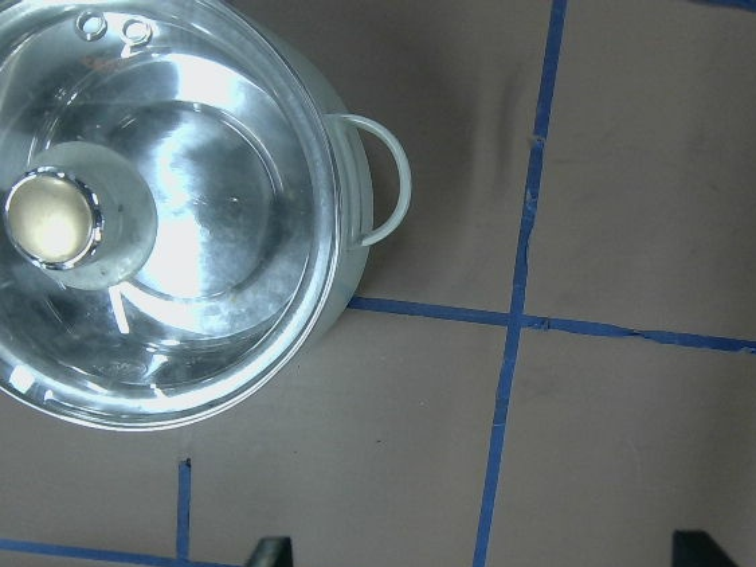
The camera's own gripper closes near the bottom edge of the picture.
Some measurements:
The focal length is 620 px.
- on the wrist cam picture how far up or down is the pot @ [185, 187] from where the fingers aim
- 11.6 cm up in the tool frame.
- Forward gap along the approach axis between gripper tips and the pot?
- 24.9 cm or so.
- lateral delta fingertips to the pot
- Around 16.9 cm to the left.
